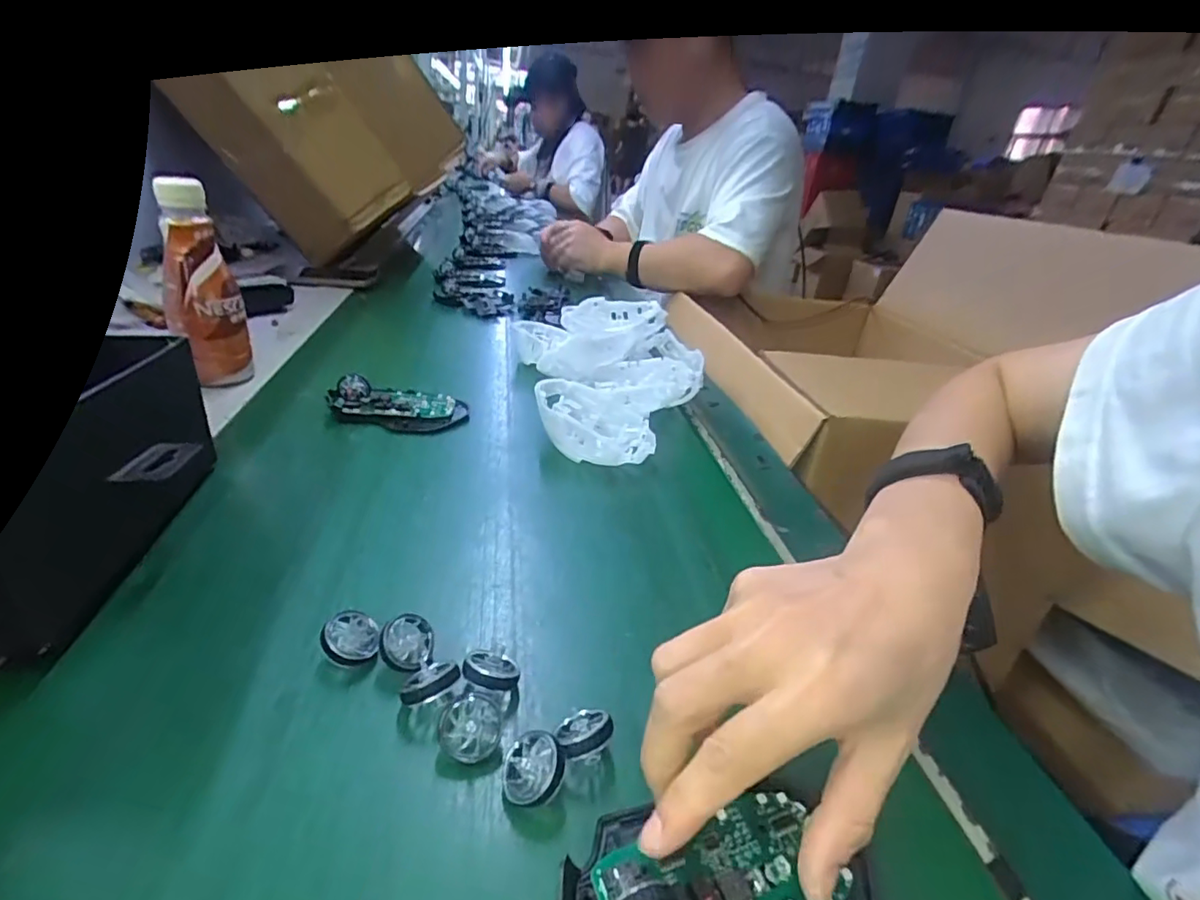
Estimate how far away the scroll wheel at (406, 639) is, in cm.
27.3
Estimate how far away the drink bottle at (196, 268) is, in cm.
48.9
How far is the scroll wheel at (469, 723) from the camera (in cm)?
24.1
